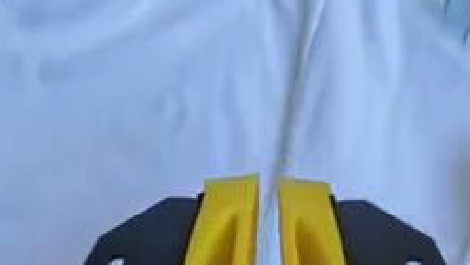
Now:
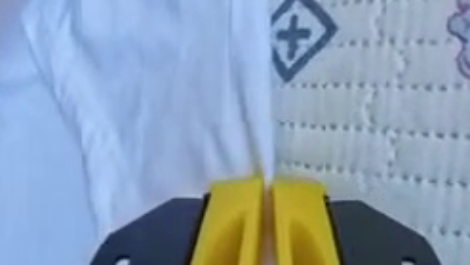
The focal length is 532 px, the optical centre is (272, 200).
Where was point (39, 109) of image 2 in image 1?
[3, 235]
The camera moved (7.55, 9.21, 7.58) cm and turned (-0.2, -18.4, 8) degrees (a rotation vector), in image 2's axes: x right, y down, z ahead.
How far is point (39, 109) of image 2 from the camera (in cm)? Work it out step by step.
Same point in image 1: (3, 235)
Lens distortion: too large to triangulate
Estimated depth ≈ 29.4 cm
